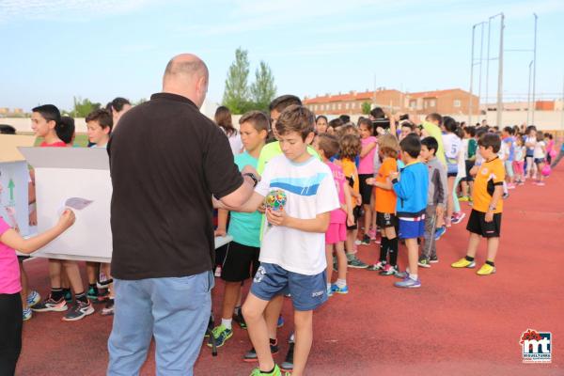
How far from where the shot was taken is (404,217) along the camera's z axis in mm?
5711

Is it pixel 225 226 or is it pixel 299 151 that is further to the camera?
pixel 225 226

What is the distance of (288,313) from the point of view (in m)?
4.87

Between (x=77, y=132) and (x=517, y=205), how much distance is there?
5123 cm

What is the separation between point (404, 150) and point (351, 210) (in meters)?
1.36

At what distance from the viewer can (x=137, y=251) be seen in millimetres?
2357

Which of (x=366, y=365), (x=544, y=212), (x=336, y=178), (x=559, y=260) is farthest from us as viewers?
(x=544, y=212)

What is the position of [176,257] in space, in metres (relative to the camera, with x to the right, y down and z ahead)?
(-0.52, 0.34, 2.34)

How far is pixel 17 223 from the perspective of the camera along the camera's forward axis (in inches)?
162

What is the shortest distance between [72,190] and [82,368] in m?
1.38

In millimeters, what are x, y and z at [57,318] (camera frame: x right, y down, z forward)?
(-2213, 1285, 4707)

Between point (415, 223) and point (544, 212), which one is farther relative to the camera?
point (544, 212)

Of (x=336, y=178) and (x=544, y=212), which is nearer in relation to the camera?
(x=336, y=178)

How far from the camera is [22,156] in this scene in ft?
13.5

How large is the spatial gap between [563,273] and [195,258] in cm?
574

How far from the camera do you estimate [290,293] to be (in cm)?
324

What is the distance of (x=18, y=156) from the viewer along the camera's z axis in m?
4.10

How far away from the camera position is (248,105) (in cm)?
7481

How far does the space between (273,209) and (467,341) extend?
2443 millimetres

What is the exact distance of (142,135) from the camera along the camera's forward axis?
2285 mm

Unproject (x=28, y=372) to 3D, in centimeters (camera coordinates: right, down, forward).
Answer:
(-194, 141, 365)

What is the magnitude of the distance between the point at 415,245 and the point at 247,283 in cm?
206

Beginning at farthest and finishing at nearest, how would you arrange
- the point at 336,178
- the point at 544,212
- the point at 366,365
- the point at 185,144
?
the point at 544,212 → the point at 336,178 → the point at 366,365 → the point at 185,144
